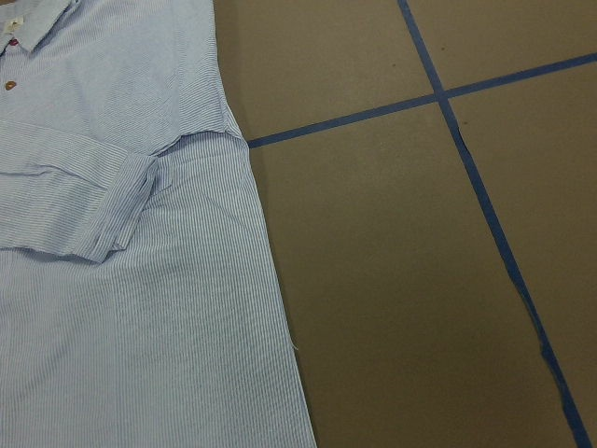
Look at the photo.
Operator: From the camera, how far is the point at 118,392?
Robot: 36.5 cm
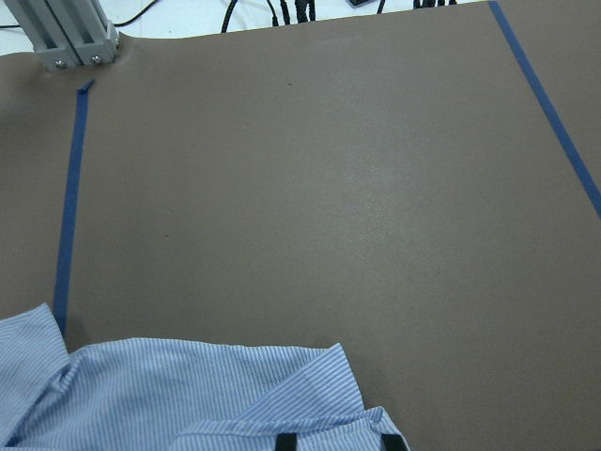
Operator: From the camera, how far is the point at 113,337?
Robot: 28.8 cm
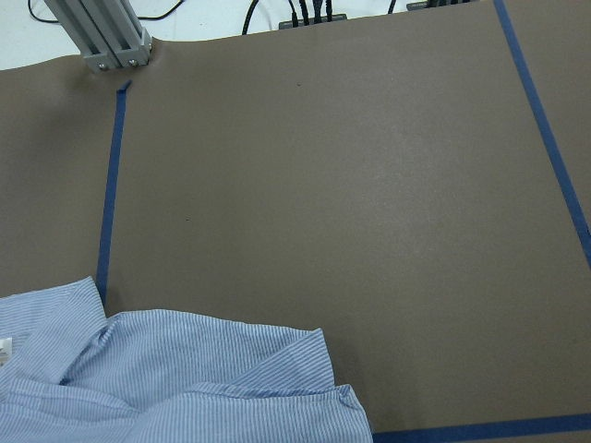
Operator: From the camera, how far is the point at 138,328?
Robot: 33.8 cm
